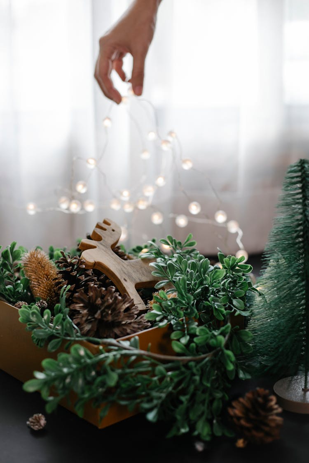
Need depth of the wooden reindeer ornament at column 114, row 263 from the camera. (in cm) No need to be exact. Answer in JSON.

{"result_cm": 75}

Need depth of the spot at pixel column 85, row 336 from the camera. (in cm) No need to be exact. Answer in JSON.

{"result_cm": 66}

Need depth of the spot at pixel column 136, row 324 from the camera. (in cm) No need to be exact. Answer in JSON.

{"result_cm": 67}

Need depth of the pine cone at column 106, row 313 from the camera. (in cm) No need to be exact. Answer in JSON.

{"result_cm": 66}

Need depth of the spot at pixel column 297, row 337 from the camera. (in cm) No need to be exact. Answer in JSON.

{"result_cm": 67}

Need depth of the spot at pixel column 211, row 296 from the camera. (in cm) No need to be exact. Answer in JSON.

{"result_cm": 71}

